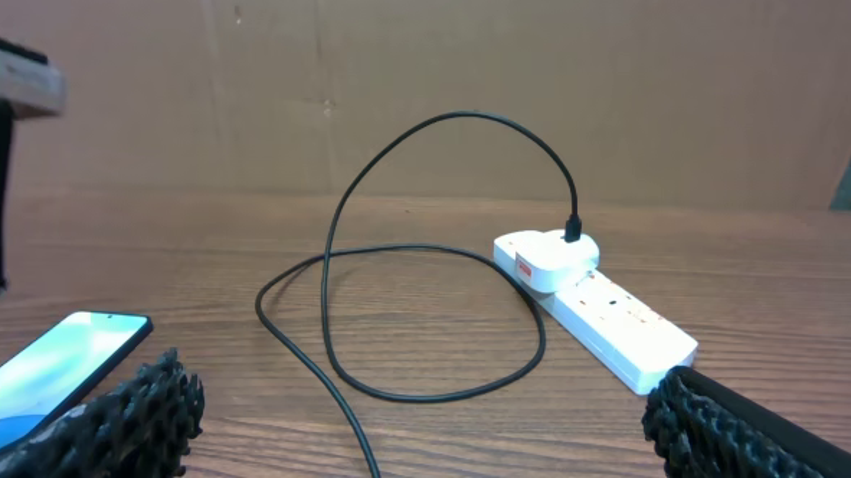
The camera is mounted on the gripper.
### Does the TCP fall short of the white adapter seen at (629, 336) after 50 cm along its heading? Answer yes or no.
no

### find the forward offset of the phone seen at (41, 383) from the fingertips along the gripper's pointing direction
17.2 cm

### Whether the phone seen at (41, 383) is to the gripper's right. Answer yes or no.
no

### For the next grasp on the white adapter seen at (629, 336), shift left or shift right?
right

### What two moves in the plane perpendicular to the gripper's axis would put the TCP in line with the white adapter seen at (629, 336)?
right by 14.4 cm / down by 15.4 cm

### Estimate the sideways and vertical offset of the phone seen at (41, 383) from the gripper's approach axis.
left by 27.8 cm / down by 17.0 cm

